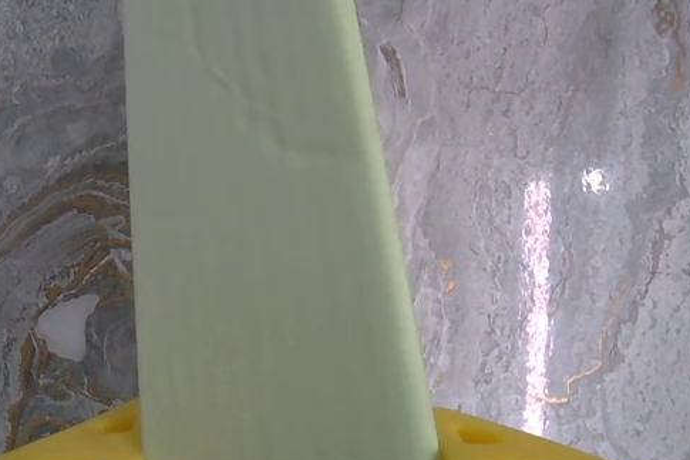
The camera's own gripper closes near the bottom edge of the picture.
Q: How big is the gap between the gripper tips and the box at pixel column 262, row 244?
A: Approximately 3.8 cm.
